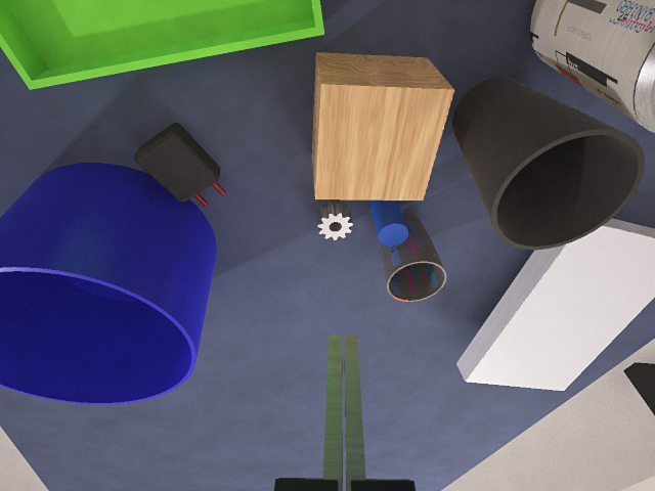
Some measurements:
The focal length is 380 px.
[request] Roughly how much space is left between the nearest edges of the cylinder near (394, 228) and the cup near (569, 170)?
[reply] 6.2 centimetres
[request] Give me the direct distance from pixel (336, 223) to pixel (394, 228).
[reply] 6.1 centimetres
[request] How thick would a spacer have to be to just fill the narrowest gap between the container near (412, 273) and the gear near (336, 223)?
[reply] 2.8 centimetres
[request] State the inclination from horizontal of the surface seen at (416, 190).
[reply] 0°
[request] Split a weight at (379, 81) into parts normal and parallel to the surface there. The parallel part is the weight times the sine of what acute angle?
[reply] 89°
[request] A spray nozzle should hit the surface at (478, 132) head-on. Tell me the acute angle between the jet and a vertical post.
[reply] 84°
